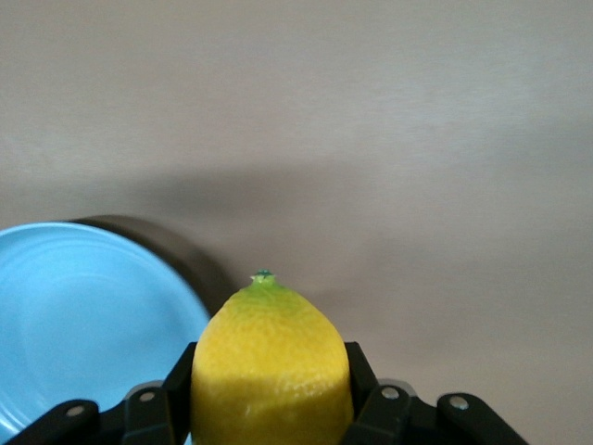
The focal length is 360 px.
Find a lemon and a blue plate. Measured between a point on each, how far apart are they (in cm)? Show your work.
Lemon: pixel (271, 375), depth ≈ 10.9 cm
Blue plate: pixel (99, 317), depth ≈ 24.4 cm
Offset across the image ≈ 12.9 cm
Depth offset = 24.4 - 10.9 = 13.5 cm
Straight-line distance = sqrt(offset across the image^2 + depth offset^2) = sqrt(12.9^2 + 13.5^2) = 18.7 cm
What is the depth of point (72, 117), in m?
0.227
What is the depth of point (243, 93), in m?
0.219
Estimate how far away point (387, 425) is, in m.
0.093
